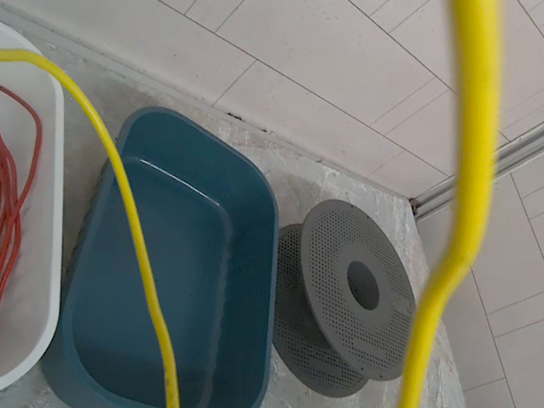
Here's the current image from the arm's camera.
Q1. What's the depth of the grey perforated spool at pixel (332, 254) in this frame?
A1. I'd estimate 53.5 cm.

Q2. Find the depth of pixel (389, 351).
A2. I'd estimate 53.2 cm.

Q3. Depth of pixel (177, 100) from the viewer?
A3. About 58.5 cm from the camera.

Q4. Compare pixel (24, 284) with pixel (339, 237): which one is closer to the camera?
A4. Pixel (24, 284) is closest.

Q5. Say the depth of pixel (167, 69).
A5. I'd estimate 59.4 cm.

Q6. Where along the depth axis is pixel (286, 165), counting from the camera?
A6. Its depth is about 66.2 cm.

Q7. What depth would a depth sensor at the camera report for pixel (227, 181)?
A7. Pixel (227, 181) sits about 52.4 cm away.

